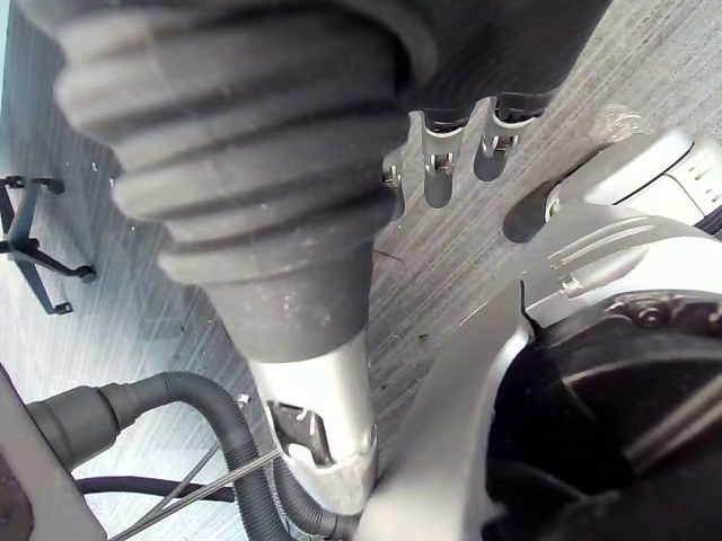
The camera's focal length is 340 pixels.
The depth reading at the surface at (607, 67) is 47 cm.
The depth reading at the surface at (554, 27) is 8 cm.
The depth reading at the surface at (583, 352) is 11 cm.
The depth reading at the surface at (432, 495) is 7 cm.
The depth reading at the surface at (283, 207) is 5 cm.
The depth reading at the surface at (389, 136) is 5 cm.
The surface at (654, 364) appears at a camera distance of 10 cm.
